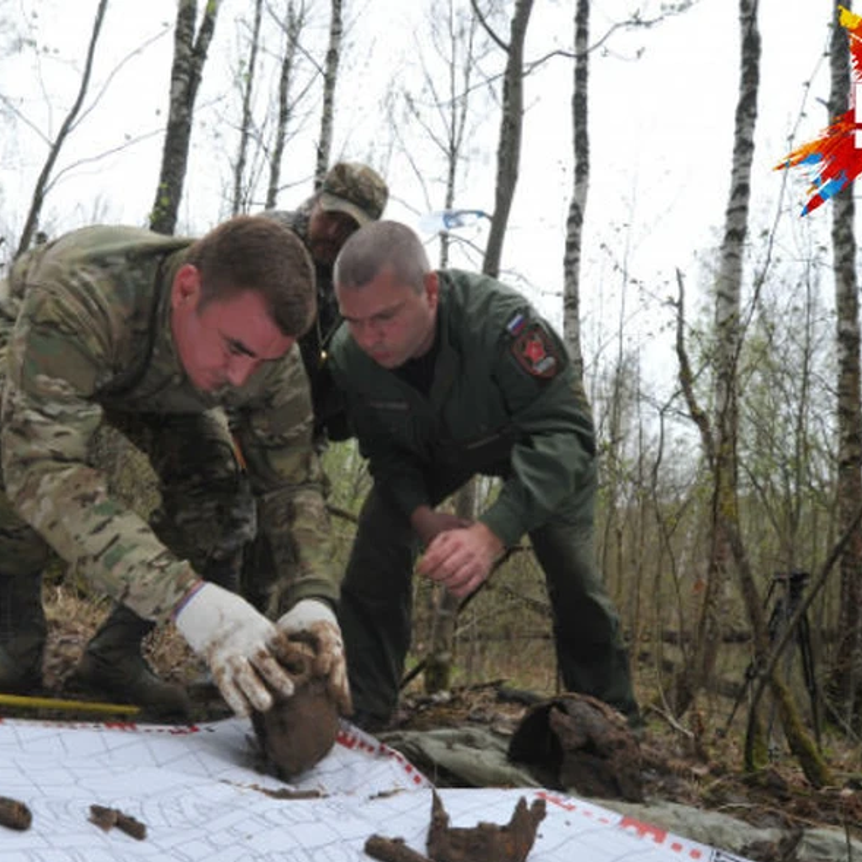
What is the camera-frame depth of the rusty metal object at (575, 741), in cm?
212.5
